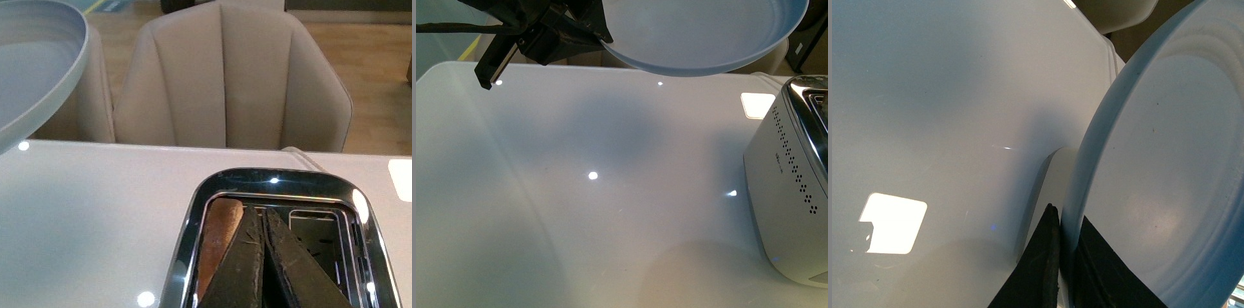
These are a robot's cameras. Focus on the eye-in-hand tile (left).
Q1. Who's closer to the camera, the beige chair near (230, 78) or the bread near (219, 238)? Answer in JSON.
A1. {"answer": "bread"}

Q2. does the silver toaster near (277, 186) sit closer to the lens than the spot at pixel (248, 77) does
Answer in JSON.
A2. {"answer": true}

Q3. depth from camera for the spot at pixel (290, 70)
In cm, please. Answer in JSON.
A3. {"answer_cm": 85.9}

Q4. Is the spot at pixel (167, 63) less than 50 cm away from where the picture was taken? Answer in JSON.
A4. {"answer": false}

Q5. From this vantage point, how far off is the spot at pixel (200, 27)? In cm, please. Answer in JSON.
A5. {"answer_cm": 83.8}

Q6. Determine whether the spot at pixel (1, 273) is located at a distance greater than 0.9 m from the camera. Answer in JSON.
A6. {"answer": false}

